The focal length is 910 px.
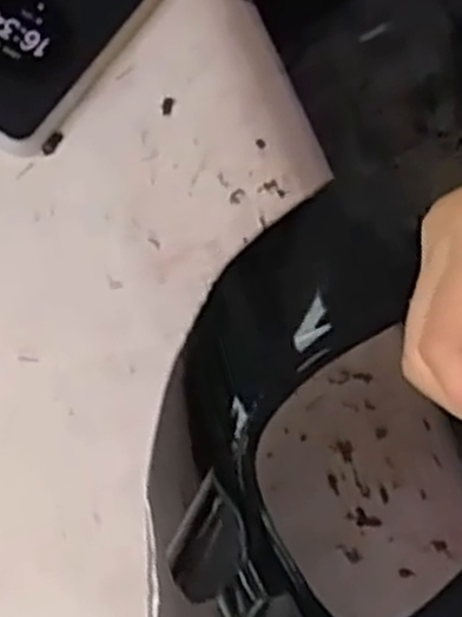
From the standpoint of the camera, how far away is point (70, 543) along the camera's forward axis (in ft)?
1.076

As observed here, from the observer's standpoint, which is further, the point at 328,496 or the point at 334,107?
the point at 334,107

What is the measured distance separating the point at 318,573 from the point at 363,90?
92.7 centimetres

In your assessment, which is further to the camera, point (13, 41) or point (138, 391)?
point (13, 41)

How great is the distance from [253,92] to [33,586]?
0.211m

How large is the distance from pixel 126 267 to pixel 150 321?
0.025 metres

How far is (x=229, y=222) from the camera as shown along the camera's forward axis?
0.362 metres

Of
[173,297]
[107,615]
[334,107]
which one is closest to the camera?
[107,615]

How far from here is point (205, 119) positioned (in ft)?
1.232

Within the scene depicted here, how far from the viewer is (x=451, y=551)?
32.1 centimetres

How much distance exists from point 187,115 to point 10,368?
12.6cm

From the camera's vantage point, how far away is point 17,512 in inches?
13.09

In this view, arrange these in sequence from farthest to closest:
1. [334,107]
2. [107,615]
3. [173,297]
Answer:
[334,107], [173,297], [107,615]

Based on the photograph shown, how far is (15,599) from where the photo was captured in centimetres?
32.1

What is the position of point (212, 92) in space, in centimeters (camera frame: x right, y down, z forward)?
(-0.8, -9.1, 38.0)

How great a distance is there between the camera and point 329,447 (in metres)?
0.331

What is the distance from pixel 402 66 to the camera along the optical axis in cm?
115.3

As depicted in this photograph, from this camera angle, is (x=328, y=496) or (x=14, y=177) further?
(x=14, y=177)

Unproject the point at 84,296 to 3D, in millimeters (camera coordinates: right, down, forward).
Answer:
(-57, -5, 356)

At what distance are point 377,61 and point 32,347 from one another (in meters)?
0.908

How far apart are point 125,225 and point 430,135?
833 millimetres

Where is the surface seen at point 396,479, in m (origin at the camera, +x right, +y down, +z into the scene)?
(0.059, 0.060, 0.327)

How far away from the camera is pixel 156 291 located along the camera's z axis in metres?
0.355
